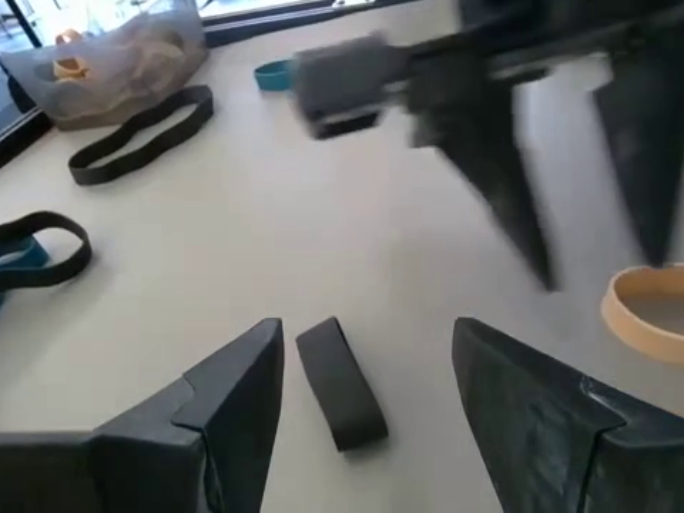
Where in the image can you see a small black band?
(342, 384)

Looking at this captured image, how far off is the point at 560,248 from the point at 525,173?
0.271 ft

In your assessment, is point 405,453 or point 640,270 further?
point 640,270

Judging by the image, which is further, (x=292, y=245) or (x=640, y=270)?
(x=292, y=245)

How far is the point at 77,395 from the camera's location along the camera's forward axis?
20.9cm

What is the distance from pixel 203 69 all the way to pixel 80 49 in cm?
14.1

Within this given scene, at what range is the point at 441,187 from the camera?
275 millimetres

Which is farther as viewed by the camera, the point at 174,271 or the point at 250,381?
the point at 174,271

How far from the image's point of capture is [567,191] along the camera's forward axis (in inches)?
9.93

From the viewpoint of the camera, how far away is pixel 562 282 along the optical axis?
0.21m

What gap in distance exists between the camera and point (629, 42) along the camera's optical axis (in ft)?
0.52

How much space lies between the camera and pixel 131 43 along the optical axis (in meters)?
0.43

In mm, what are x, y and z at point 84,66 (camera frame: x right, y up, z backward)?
(-236, 174, -412)

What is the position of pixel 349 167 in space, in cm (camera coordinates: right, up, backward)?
(0.5, 6.0, -31.1)

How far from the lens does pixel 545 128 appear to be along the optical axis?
301 mm

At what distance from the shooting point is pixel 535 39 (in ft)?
0.50

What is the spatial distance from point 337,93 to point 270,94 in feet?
1.02

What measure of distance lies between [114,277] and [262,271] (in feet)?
0.31
